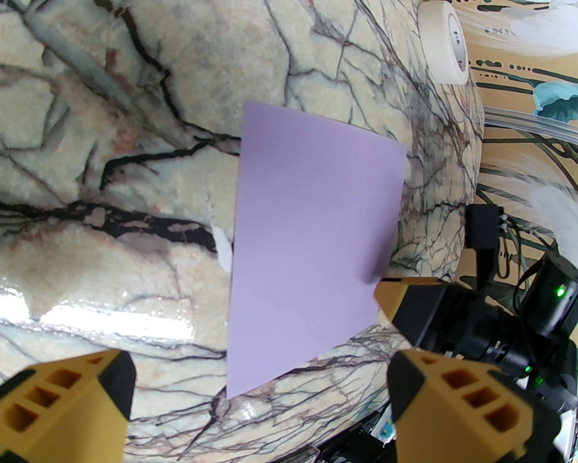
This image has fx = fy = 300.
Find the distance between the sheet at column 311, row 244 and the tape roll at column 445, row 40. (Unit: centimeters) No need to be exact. 28
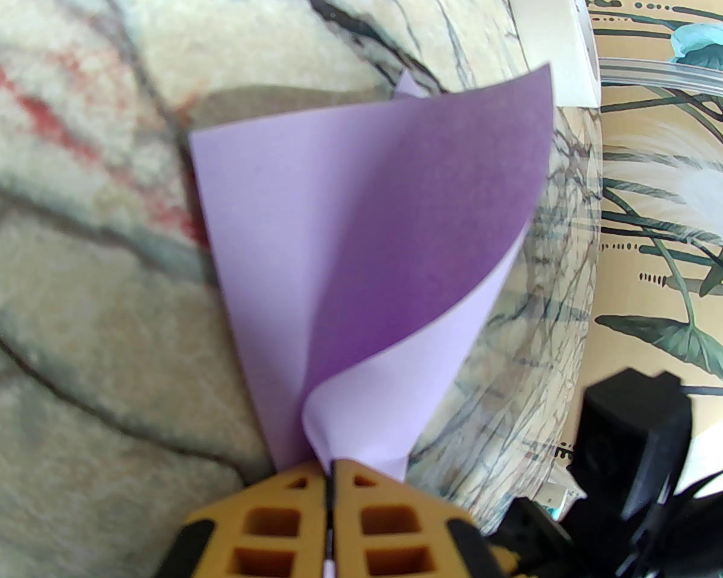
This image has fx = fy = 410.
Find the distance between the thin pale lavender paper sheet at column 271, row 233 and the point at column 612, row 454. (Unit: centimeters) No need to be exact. 13
